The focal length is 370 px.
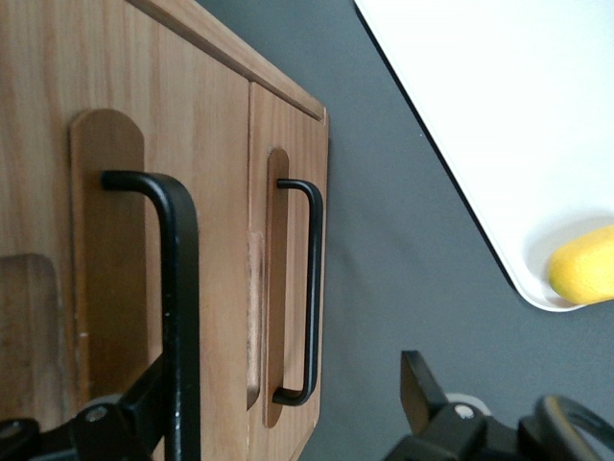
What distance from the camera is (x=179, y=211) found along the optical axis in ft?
0.384

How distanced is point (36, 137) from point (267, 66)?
0.551 ft

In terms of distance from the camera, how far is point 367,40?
36.1cm

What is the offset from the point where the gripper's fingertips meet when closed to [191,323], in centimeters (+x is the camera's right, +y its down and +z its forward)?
(-2.9, -2.3, -3.5)

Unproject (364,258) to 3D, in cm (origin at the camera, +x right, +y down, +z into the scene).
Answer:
(5.5, 2.9, 38.7)

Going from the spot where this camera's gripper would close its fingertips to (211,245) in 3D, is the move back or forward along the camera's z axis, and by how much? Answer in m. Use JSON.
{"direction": "forward", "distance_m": 0.043}

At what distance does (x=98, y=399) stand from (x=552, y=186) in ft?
1.169

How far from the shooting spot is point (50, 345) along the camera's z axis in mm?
116

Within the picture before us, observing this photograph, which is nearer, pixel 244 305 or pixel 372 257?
pixel 244 305

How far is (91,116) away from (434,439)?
0.139m

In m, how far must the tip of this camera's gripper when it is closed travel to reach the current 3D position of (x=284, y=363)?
0.153

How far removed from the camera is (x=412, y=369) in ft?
0.396

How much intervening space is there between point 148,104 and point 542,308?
0.355 m

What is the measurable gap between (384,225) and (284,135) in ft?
0.495

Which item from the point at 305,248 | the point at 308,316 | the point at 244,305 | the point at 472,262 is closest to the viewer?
the point at 244,305

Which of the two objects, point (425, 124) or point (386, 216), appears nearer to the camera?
point (425, 124)

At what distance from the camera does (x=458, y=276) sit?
0.356 metres

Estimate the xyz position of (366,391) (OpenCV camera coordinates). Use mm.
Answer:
(59, 174, 400)

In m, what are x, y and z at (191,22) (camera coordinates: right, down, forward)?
(-0.055, -0.096, 0.168)

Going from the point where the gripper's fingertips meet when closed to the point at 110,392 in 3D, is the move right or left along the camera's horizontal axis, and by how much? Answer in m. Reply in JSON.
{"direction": "left", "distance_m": 0.065}

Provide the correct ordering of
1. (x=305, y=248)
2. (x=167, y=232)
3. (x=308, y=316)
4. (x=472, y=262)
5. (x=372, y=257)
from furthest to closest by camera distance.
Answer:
1. (x=372, y=257)
2. (x=472, y=262)
3. (x=305, y=248)
4. (x=308, y=316)
5. (x=167, y=232)

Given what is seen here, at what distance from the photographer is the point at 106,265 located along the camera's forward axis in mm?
131

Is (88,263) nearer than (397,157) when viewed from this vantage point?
Yes

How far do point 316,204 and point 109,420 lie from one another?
19.3 centimetres

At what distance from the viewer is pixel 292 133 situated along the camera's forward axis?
0.957 feet

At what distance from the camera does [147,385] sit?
0.116m

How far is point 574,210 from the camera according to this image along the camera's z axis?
1.036 feet
